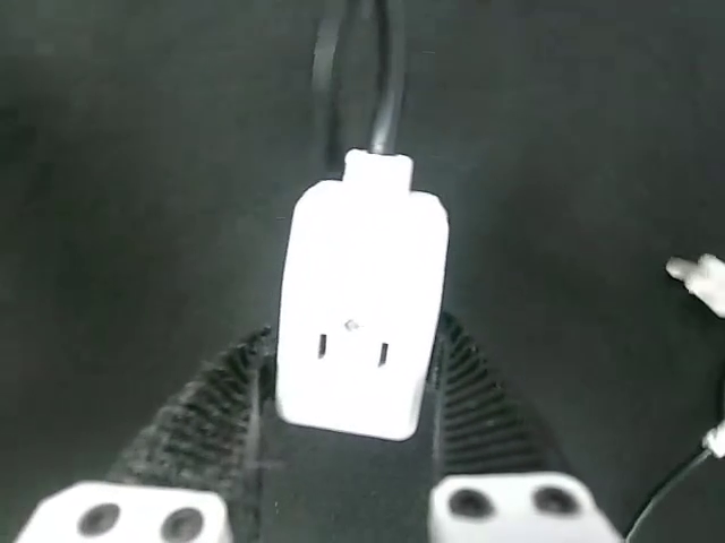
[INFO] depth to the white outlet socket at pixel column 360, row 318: 0.121 metres
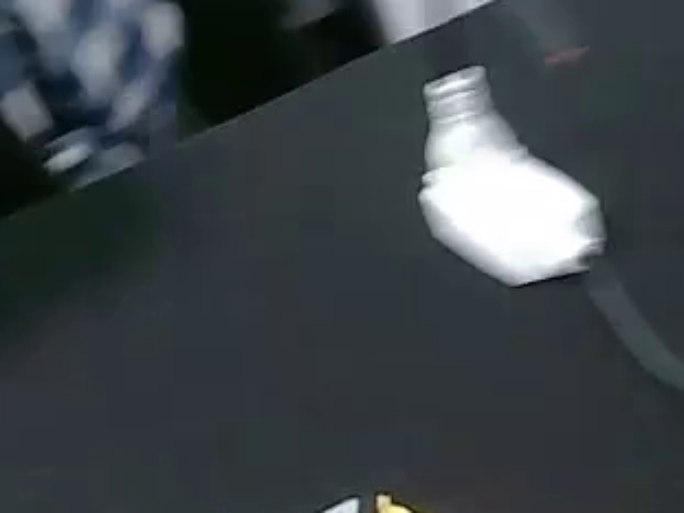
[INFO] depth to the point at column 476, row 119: 0.314 metres
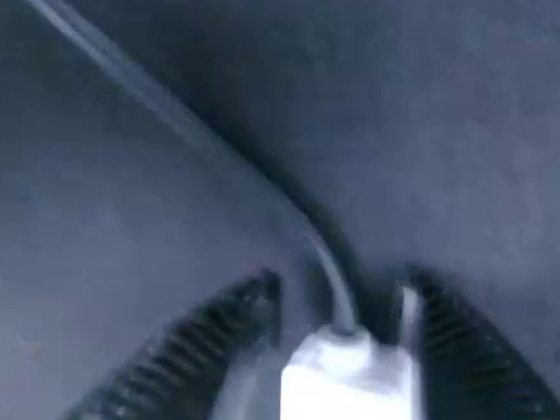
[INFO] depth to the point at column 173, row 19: 0.098 metres
